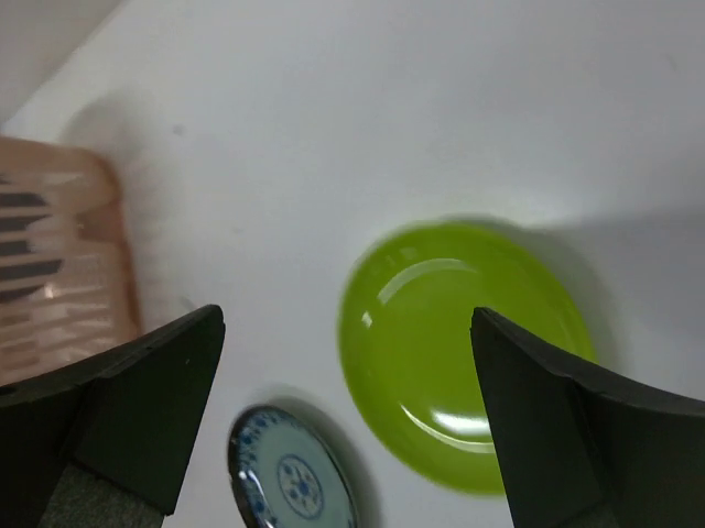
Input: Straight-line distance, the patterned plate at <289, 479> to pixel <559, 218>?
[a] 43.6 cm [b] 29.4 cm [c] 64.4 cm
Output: b
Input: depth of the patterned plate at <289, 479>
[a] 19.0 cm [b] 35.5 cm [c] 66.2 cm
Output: b
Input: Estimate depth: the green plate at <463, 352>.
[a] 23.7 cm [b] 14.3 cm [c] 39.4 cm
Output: a
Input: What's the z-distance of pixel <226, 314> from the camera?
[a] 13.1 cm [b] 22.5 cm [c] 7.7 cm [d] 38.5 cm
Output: d
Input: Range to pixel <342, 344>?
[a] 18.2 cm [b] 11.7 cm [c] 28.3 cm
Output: c
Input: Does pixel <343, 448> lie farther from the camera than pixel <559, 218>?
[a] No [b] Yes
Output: b
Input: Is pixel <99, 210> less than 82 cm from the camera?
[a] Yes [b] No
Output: a
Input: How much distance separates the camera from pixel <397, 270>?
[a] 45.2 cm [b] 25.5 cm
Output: b
